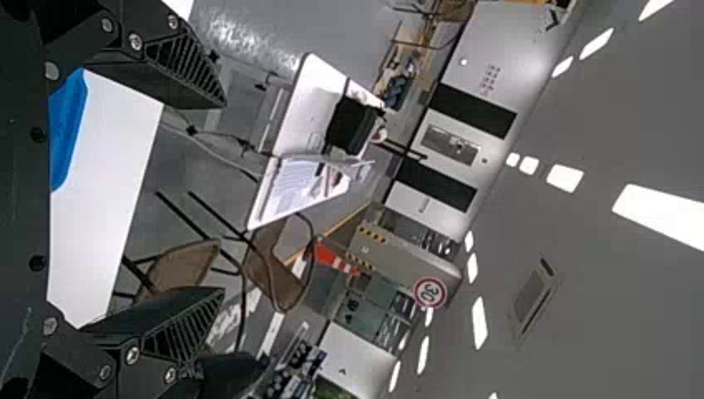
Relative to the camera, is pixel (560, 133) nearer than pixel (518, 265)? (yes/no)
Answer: no
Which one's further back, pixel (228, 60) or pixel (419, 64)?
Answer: Pixel (419, 64) sits farther back.
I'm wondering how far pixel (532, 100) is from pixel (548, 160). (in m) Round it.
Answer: Approximately 3.2 m.
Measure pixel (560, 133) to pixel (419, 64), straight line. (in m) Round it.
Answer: Around 2.5 m, point to point.
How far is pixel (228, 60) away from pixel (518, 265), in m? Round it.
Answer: Straight line: 4.5 m.
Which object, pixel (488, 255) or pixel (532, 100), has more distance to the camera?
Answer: It would be pixel (532, 100).
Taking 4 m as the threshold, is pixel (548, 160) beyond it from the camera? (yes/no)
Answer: yes
